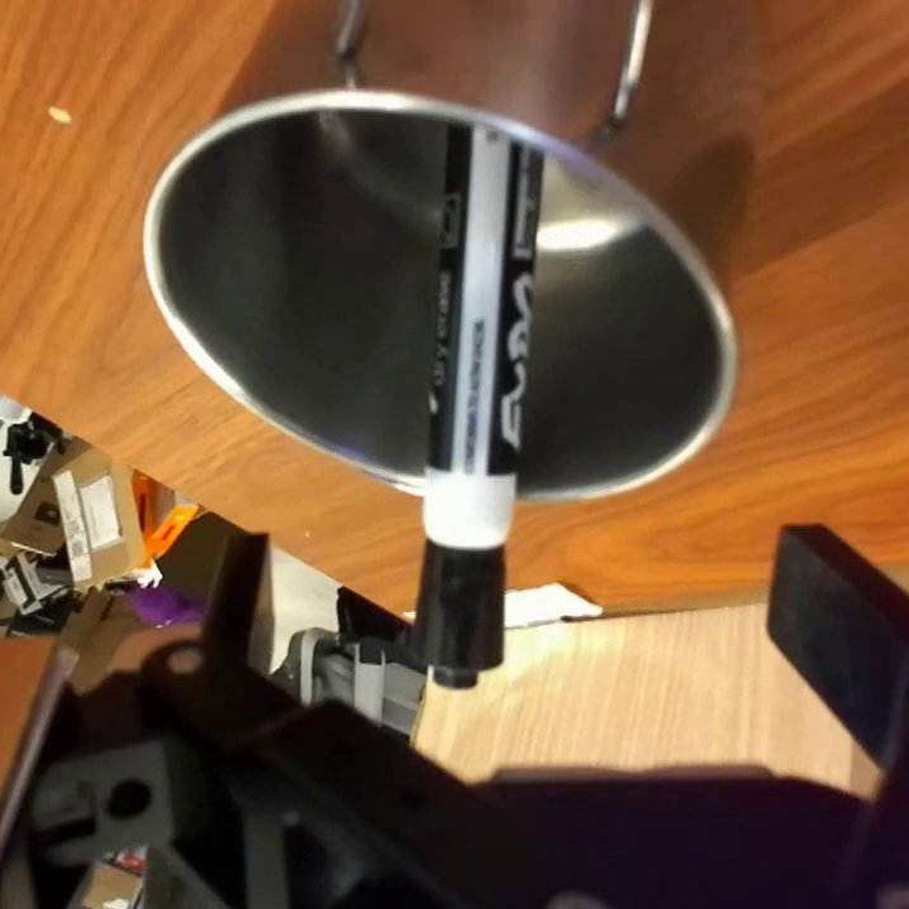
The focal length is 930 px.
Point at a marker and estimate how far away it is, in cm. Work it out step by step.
Location: (491, 166)
Edge pixels: (430, 405), (520, 411)
Size in the image = sqrt((520 - 430)^2 + (411 - 405)^2) = 90 px
Real size ≈ 1.7 cm
Distance = focal length * real size / size in the image = 930 * 1.7 / 90 = 17.6 cm
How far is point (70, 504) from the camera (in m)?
1.69
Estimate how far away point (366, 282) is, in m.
0.21
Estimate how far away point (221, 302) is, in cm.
17.7
